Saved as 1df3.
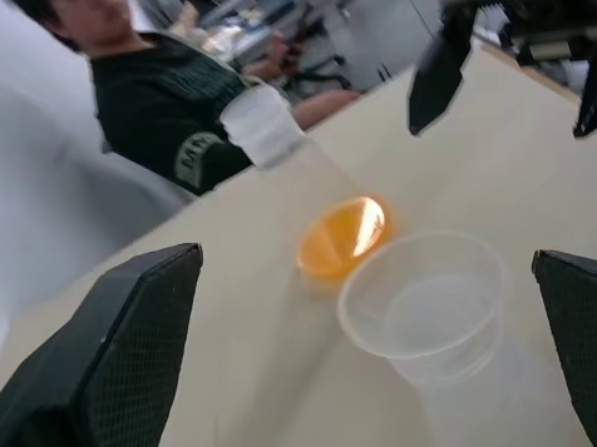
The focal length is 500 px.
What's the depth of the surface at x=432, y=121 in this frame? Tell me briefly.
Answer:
Somewhere near 0.274 m.
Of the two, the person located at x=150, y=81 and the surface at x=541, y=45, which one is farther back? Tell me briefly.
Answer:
The person located at x=150, y=81, by depth.
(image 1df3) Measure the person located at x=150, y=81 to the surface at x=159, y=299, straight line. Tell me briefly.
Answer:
Around 0.996 m.
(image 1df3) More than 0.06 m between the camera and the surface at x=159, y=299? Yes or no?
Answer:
yes
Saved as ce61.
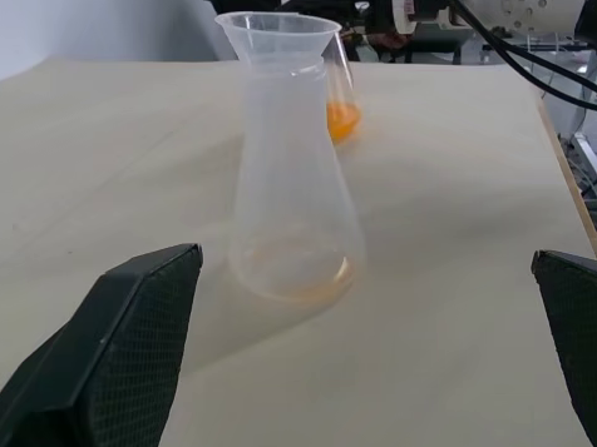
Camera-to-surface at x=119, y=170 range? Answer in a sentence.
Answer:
The camera is 0.454 m from the surface at x=119, y=170.
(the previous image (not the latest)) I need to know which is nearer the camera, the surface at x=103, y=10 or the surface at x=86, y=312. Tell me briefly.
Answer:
Looks like the surface at x=86, y=312.
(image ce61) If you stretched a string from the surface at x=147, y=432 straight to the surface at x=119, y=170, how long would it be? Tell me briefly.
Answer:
roughly 0.413 m
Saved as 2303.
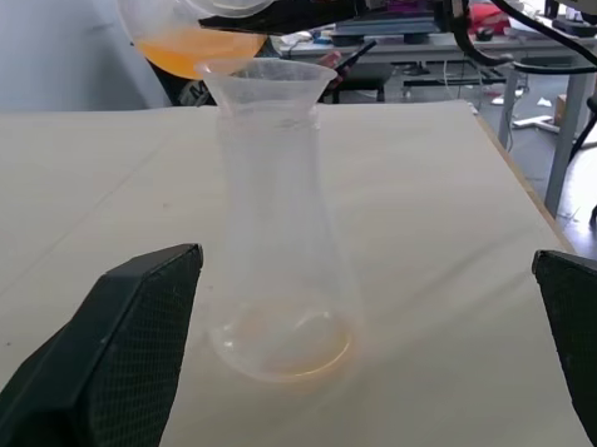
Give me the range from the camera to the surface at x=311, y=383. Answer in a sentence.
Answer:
Its depth is about 0.257 m.
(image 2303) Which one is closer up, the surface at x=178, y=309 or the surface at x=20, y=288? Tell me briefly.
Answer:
The surface at x=178, y=309, I think.
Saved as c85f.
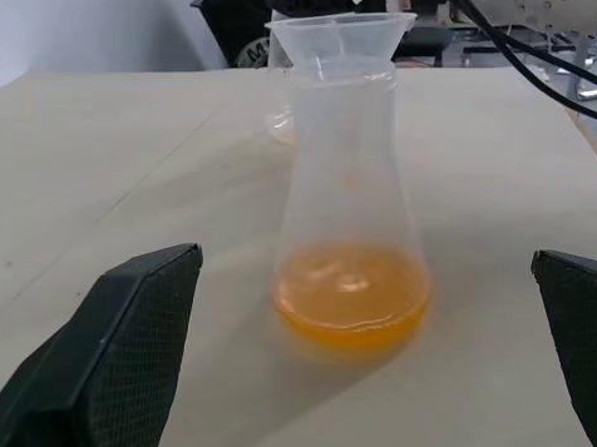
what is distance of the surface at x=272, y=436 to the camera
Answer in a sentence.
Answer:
The surface at x=272, y=436 sits about 0.217 m away.
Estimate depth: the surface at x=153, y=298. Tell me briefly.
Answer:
Somewhere near 0.077 m.
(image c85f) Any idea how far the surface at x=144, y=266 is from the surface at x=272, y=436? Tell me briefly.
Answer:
Roughly 0.162 m in a straight line.
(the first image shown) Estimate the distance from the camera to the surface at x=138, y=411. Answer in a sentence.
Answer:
The depth is 0.070 m.
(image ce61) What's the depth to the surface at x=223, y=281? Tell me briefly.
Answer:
Estimated at 0.293 m.
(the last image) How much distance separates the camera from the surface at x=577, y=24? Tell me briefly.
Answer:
Estimated at 0.298 m.
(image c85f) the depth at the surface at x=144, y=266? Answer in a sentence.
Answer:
It's roughly 0.082 m from the lens.
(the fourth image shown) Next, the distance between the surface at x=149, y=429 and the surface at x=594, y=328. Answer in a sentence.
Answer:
My estimate is 0.071 m.
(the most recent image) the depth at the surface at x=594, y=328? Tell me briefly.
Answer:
0.076 m from the camera.
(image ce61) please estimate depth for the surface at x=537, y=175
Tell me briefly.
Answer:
0.374 m from the camera.
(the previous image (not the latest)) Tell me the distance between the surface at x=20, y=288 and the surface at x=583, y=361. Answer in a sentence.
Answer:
The distance is about 0.391 m.
